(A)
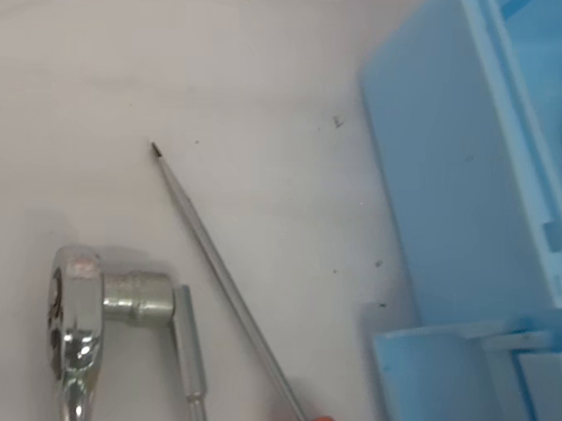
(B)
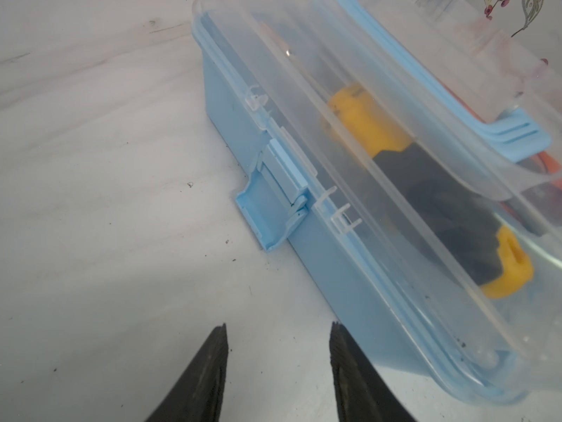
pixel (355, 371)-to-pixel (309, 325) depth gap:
3.7 in
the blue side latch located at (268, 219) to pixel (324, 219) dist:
2.6 in
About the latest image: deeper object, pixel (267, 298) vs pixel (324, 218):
pixel (267, 298)
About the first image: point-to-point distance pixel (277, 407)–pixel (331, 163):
3.4 in
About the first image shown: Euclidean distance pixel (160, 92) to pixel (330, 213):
3.0 in
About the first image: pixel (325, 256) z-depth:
8.5 in
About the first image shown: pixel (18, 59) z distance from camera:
7.5 in
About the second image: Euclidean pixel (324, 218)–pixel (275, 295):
3.1 in
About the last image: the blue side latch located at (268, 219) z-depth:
6.7 in
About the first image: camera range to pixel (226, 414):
7.5 in
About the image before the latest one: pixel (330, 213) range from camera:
8.7 in
